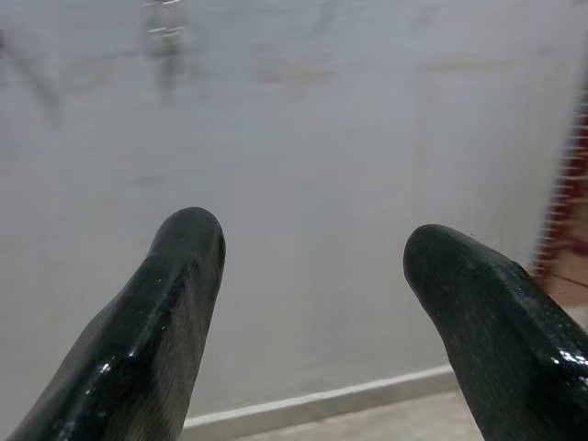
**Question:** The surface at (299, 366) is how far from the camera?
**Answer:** 0.857 m.

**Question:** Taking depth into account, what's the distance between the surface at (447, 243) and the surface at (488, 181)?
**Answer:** 0.791 m.

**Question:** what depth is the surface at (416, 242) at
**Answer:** 0.103 m.

